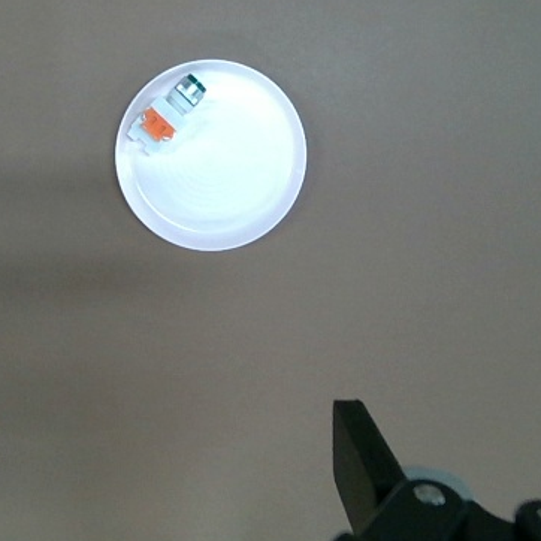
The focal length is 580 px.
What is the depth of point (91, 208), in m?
0.58
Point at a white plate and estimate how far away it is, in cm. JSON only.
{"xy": [235, 193], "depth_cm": 58.0}
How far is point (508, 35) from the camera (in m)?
0.56
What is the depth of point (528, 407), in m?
0.62
